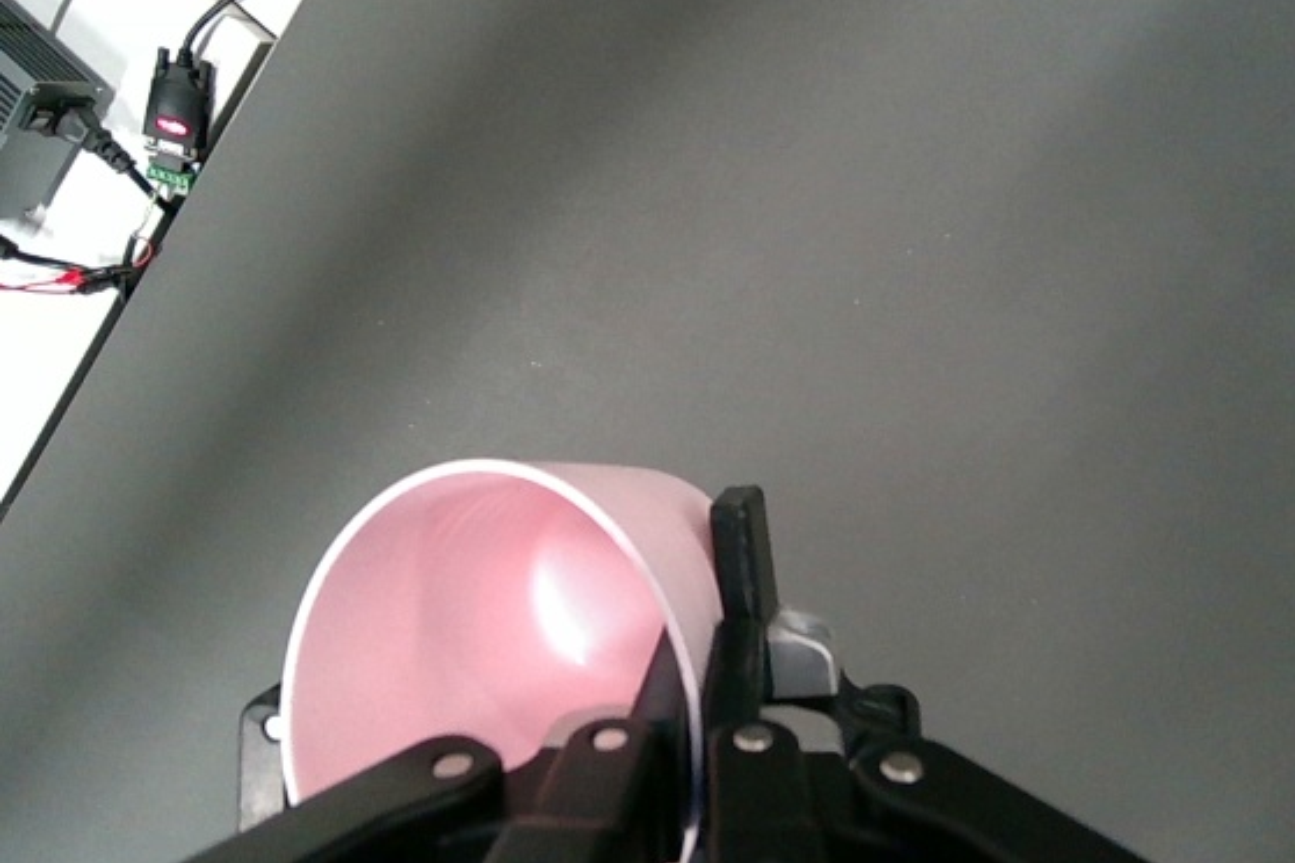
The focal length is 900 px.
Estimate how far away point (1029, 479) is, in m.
0.549
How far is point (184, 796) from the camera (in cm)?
73.2
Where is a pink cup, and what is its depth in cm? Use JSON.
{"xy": [497, 599], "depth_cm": 19.9}
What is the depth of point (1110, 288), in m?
0.510
